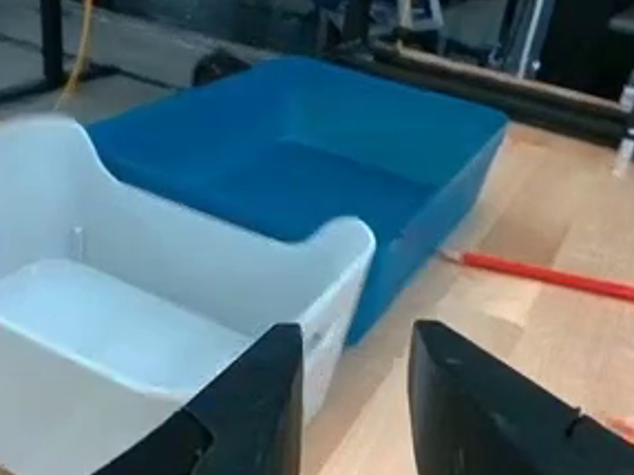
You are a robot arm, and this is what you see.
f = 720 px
Seen from the camera, the spot at <5, 378> lies at a depth of 232 mm.
The depth of the spot at <261, 82> is 539 mm.
The spot at <36, 20> is at a depth of 3730 mm.
In the comparison between the spot at <557, 91> and the spot at <120, 3>, the closer to the camera is the spot at <557, 91>.
